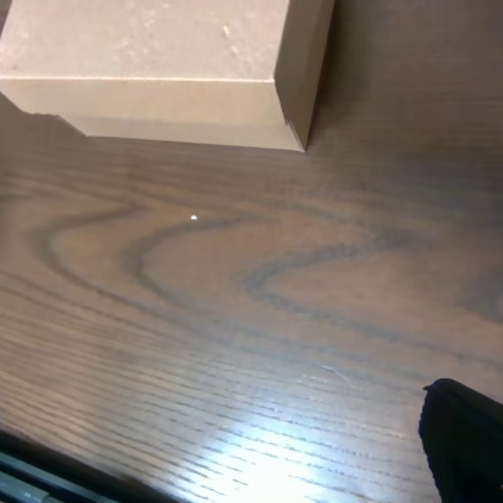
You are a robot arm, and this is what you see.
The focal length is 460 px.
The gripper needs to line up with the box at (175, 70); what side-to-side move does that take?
17 mm left
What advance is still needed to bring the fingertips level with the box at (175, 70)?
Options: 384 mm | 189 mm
189 mm
